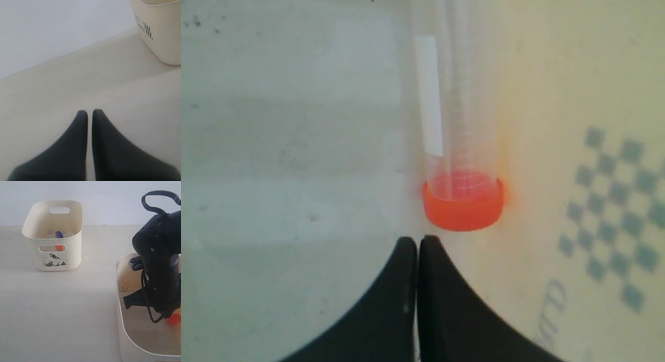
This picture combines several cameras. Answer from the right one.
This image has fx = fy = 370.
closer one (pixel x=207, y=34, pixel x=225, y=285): Pixel x=207, y=34
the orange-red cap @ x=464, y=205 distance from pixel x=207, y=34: 11.1 cm
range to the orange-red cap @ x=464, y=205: 15.0 cm
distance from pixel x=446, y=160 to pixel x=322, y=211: 5.9 cm
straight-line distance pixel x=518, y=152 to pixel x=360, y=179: 6.8 cm
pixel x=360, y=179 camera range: 16.2 cm
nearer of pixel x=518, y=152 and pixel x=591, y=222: Pixel x=591, y=222
